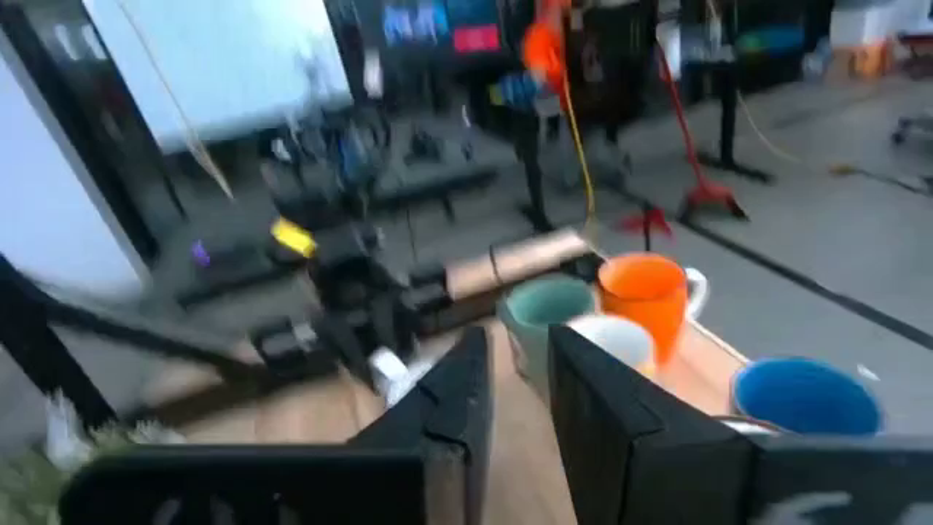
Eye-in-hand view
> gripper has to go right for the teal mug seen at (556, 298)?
yes
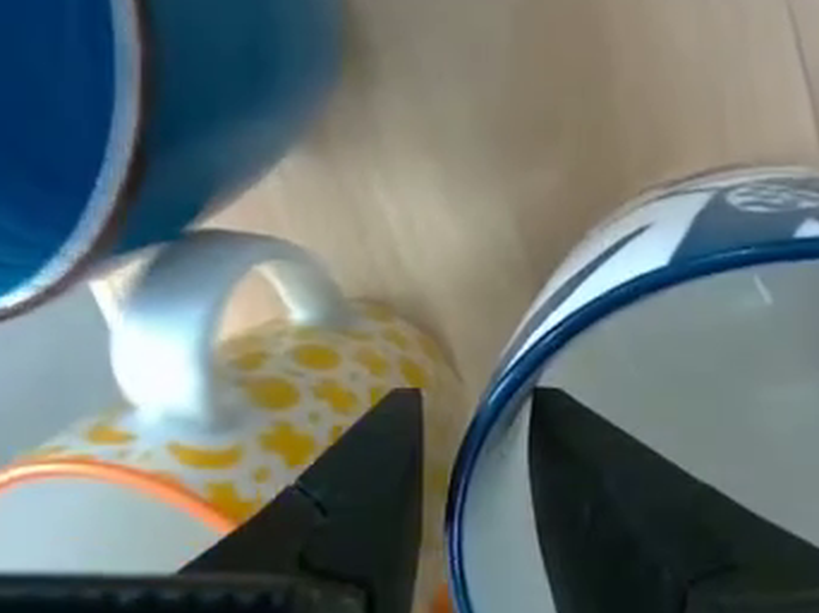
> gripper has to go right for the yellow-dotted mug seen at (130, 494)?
no
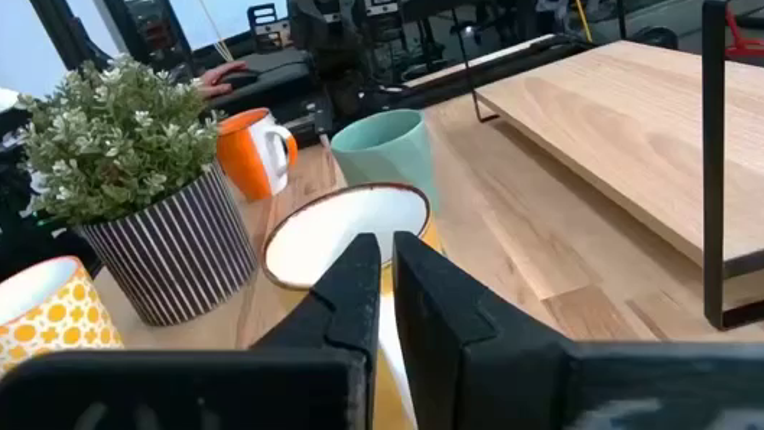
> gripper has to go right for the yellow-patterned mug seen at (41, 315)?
no
